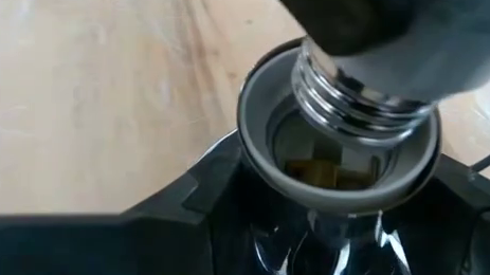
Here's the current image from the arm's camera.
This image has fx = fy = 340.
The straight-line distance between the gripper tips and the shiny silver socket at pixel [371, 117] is 5 centimeters.
